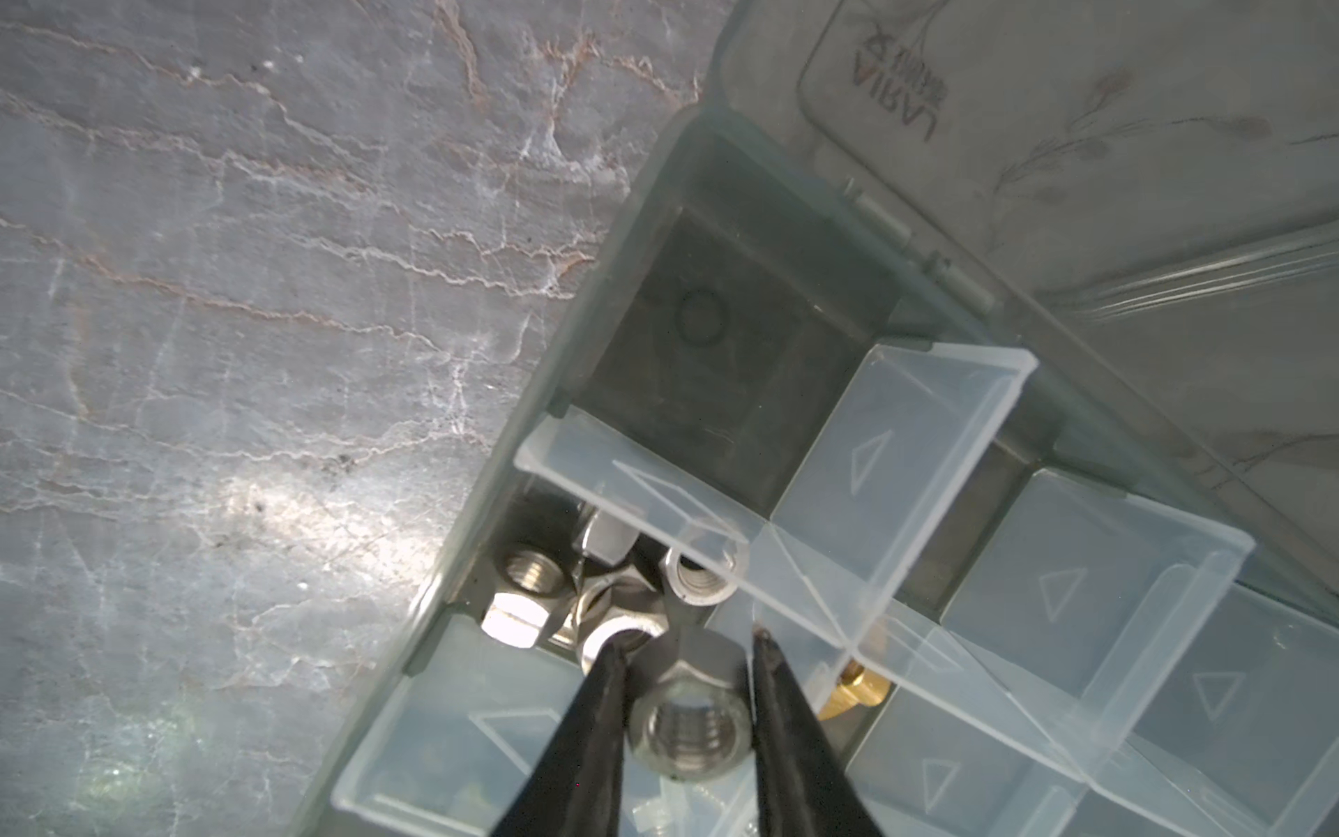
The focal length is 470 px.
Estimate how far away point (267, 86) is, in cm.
11.1
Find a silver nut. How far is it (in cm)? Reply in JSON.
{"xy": [532, 600], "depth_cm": 11.5}
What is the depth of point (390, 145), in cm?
11.7
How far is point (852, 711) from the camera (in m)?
0.164
